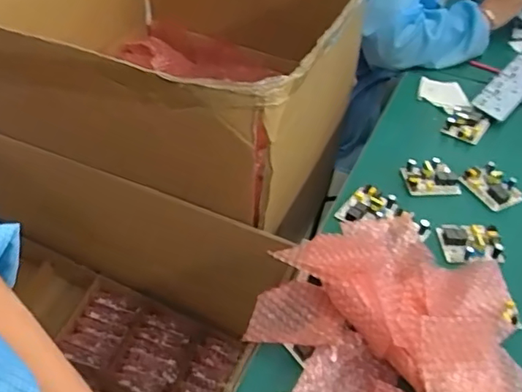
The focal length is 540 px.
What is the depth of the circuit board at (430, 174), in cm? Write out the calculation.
Edges: (401, 177), (458, 176)
Actual size: about 9.1 cm
Apparent size = sqrt((458 - 401)^2 + (177 - 176)^2) = 57 px
Depth = focal length * actual size / apparent size = 540 * 9.1 / 57 = 86.2 cm
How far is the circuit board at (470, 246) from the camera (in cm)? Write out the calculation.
Edges: (440, 245), (502, 244)
Actual size: about 8.9 cm
Apparent size = sqrt((502 - 440)^2 + (245 - 244)^2) = 62 px
Depth = focal length * actual size / apparent size = 540 * 8.9 / 62 = 77.5 cm
